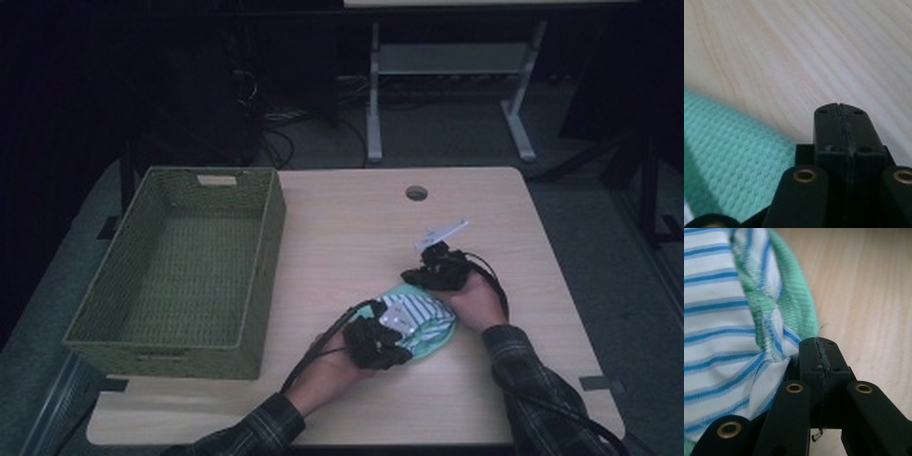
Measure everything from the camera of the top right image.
The spot at pixel [885, 7] and the spot at pixel [876, 181]: which of them is farther from the lens? -> the spot at pixel [885, 7]
The green waffle-textured cloth @ [725, 147] and the spot at pixel [686, 22]: which is further from the camera? -> the spot at pixel [686, 22]
Tell me the distance from the viewpoint to the spot at pixel [848, 87]. A rough figure will do. -> 13 cm
Of the spot at pixel [873, 130] and the spot at pixel [783, 95], which is a longer way from the camera? -> the spot at pixel [783, 95]
Please estimate how far the spot at pixel [783, 95] lies from the green waffle-textured cloth @ [725, 147]. A rough figure will do. -> 4 cm
Now find how far the spot at pixel [686, 22] is from the spot at pixel [885, 7]. A rough figure will do. -> 10 cm
How far into the scene is the spot at pixel [767, 183], counting from the camera? A rough figure will do. -> 9 cm
